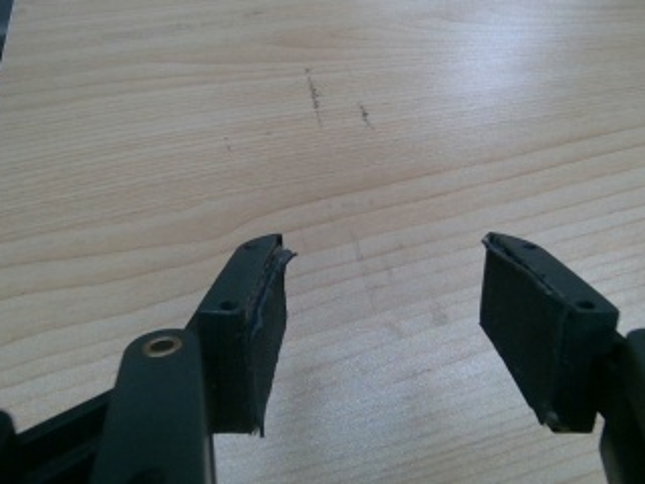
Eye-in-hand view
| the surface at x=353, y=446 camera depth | 13.0 cm |
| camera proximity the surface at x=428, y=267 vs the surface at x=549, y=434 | The surface at x=549, y=434 |
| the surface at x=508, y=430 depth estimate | 13.1 cm |
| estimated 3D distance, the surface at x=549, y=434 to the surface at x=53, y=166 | 21.4 cm |
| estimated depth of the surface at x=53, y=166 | 19.0 cm |
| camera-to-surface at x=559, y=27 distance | 23.2 cm |
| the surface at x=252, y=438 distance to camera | 13.2 cm |
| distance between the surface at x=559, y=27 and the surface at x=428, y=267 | 17.2 cm |
